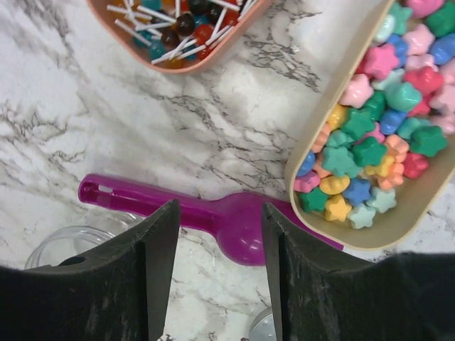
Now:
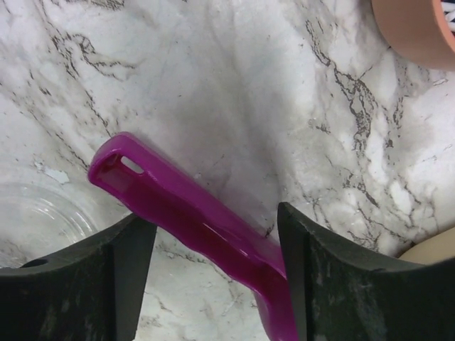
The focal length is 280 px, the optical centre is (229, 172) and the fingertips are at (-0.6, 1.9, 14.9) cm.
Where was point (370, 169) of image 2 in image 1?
[225, 133]
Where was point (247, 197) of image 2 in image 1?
[174, 184]
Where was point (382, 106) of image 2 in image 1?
[205, 99]
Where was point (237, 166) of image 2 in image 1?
[157, 171]
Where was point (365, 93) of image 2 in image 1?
[190, 99]
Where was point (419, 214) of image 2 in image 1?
[278, 141]
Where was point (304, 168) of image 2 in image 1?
[190, 153]
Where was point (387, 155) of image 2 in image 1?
[229, 120]
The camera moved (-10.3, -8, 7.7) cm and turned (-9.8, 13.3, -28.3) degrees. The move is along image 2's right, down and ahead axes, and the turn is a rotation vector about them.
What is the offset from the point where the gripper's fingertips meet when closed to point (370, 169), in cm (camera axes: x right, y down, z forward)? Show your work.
Same point in image 1: (225, 133)
Lens distortion: small
Without the rotation = (225, 133) rotated by (9.8, -13.3, 28.3) degrees = (192, 69)
Shift in x = 192 - 370 = -178 px
Pixels from centre = 192 - 229 = -37 px
Depth = (focal length * move right - pixels from centre * move ahead) / shift = (280 * (-10.3) - (-37) * 7.7) / (-178) = (-2884 - (-284.9)) / (-178) = -2599.1 / (-178) = 14.6 cm
Right of the camera = (x - centre x) * depth / focal length = (370 - 229) * 14.6 / 280 = 7.4 cm
Down from the camera = (y - centre y) * depth / focal length = (169 - 172) * 14.6 / 280 = -0.2 cm
Offset = (right, down, depth) - fingertips = (7.4, -0.2, 14.6) - (-0.6, 1.9, 14.9) = (8.0, -2.1, -0.3) cm
Between the fingers? no
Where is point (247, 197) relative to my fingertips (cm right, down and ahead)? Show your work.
Same point in image 1: (174, 184)
Lens distortion: small
Without the rotation = (174, 184) rotated by (9.8, -13.3, 28.3) degrees = (116, 90)
Shift in x = 116 - 247 = -131 px
Pixels from centre = 116 - 229 = -113 px
Depth = (focal length * move right - pixels from centre * move ahead) / shift = (280 * (-10.3) - (-113) * 7.7) / (-131) = (-2884 - (-870.1)) / (-131) = -2013.9 / (-131) = 15.4 cm
Right of the camera = (x - centre x) * depth / focal length = (247 - 229) * 15.4 / 280 = 1.0 cm
Down from the camera = (y - centre y) * depth / focal length = (197 - 172) * 15.4 / 280 = 1.4 cm
Offset = (right, down, depth) - fingertips = (1.0, 1.4, 15.4) - (-0.6, 1.9, 14.9) = (1.6, -0.5, 0.5) cm
Between the fingers? maybe
